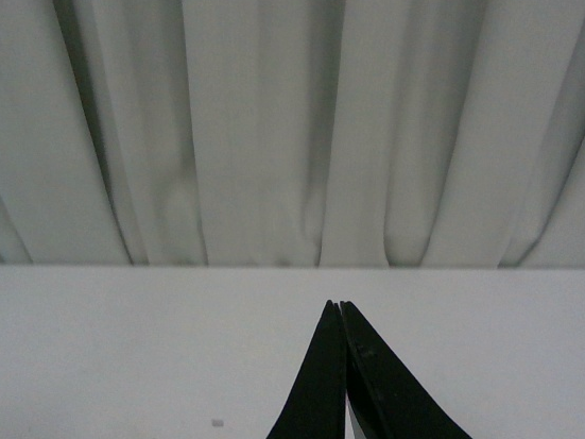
What's the z-distance of the small pale scrap from the camera, in millimeters? 363
Report the point-to-point distance between the point at (328, 220) and the point at (330, 51). (in millimeters) 186
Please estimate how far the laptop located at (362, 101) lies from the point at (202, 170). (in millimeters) not found
